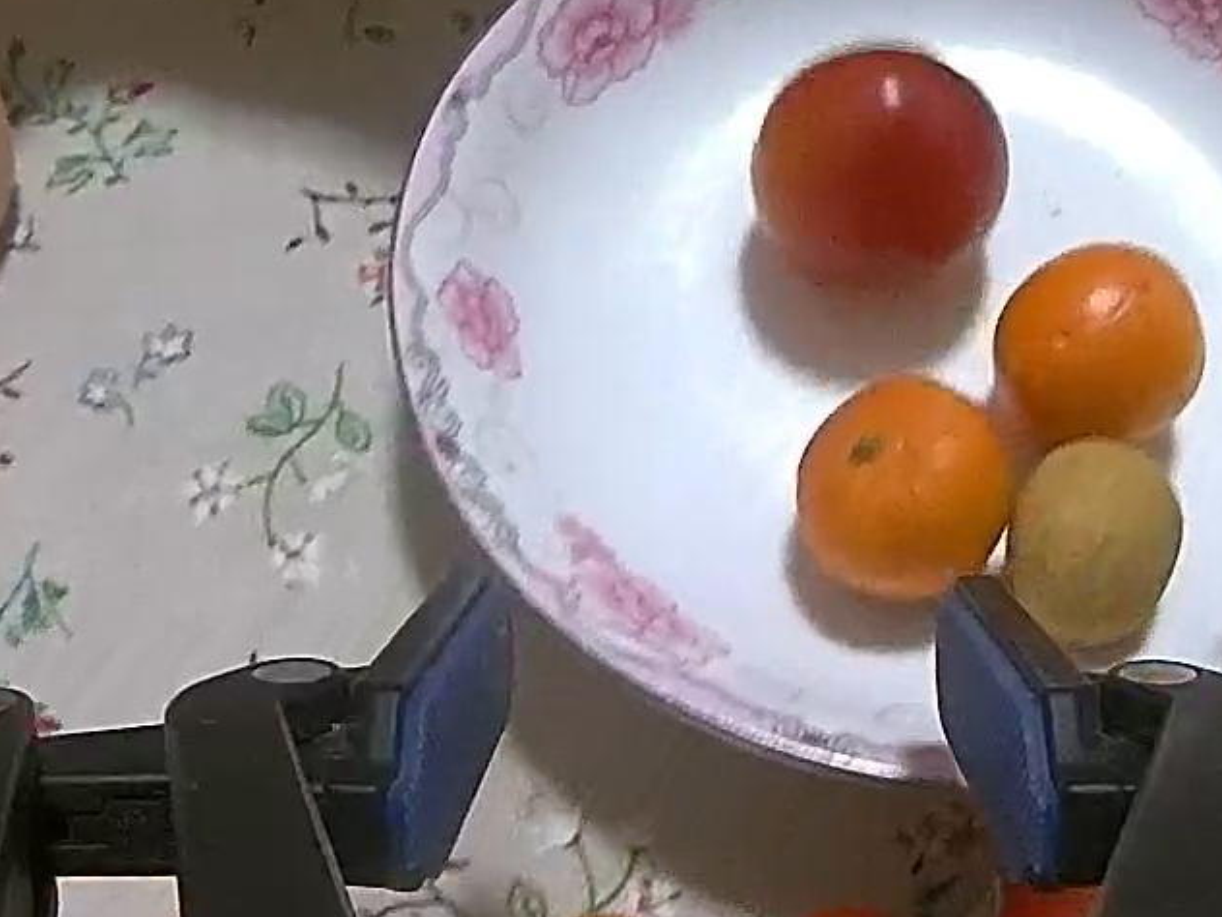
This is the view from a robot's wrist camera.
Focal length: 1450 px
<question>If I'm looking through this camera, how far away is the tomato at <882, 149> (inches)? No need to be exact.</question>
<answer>In camera coordinates, the tomato at <882, 149> has a depth of 9 inches.</answer>
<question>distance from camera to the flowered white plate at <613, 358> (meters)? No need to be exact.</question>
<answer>The z-distance from the camera to the flowered white plate at <613, 358> is 0.24 meters.</answer>
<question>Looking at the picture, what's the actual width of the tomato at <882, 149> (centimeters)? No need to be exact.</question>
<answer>To fit around the tomato at <882, 149>, the fingers should spread 4 centimeters.</answer>
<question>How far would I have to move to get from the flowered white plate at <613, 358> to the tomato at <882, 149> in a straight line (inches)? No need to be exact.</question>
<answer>The flowered white plate at <613, 358> and the tomato at <882, 149> sit about 2 inches from each other.</answer>
